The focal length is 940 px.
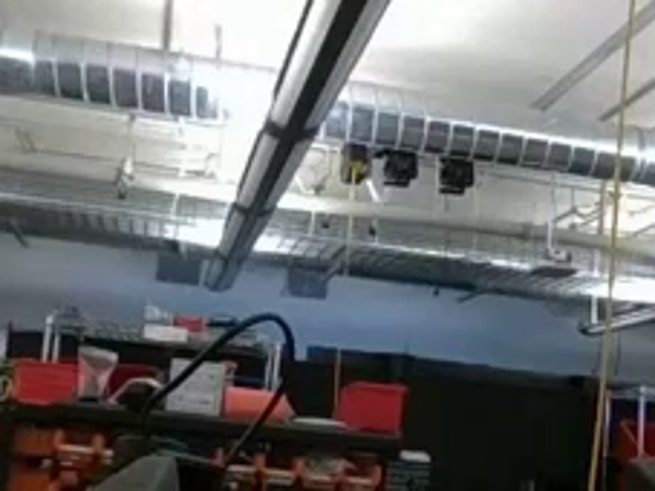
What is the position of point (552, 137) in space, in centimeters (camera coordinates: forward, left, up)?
(387.4, -91.1, 43.2)

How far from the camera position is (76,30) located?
3.915 meters

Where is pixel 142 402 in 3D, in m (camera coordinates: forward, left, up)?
(2.235, 0.450, -0.383)

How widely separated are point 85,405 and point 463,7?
2.118m

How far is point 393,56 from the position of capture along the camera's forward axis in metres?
3.926

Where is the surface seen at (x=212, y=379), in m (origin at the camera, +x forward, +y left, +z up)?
(2.271, 0.285, -0.331)

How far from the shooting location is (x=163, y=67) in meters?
3.566

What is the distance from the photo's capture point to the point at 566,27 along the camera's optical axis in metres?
3.628

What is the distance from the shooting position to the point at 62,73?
3.549m

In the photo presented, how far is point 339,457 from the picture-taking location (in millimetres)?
2262

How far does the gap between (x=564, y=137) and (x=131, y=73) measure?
1742 mm

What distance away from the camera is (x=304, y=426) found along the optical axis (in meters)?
2.223

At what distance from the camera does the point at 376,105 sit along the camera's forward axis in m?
3.787

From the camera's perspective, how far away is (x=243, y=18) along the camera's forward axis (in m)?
3.649
